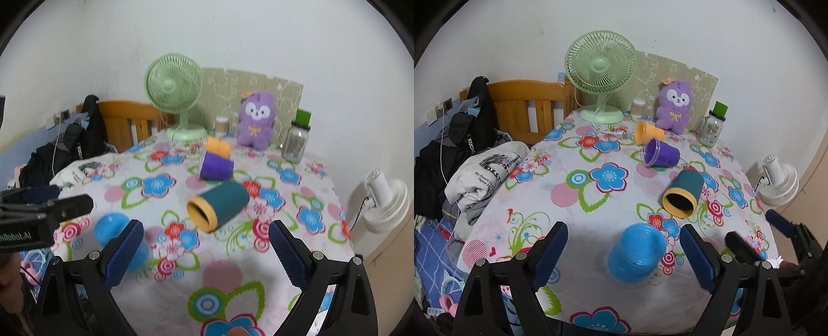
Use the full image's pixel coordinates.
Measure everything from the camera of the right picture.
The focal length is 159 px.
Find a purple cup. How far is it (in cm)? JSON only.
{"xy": [660, 155], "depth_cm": 35.5}
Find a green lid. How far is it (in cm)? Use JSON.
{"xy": [720, 109], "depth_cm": 46.3}
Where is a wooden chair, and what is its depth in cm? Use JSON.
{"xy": [528, 103], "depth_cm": 64.7}
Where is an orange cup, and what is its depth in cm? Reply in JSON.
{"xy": [648, 132], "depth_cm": 42.0}
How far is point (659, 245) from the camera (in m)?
0.164
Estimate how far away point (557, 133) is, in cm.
44.5
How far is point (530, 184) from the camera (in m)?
0.291
